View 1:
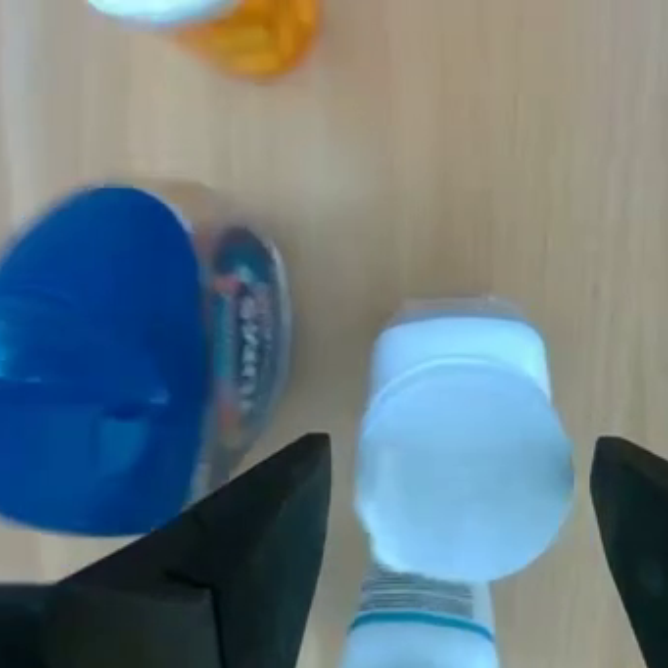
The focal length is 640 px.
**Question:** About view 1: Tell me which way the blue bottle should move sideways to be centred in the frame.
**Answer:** right

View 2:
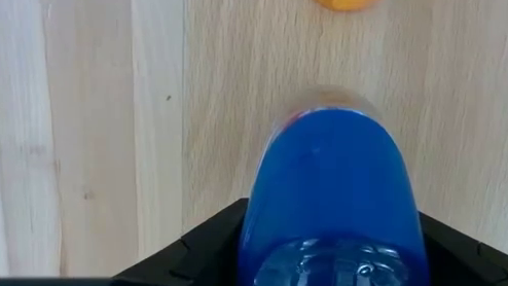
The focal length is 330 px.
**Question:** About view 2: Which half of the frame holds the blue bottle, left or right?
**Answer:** right

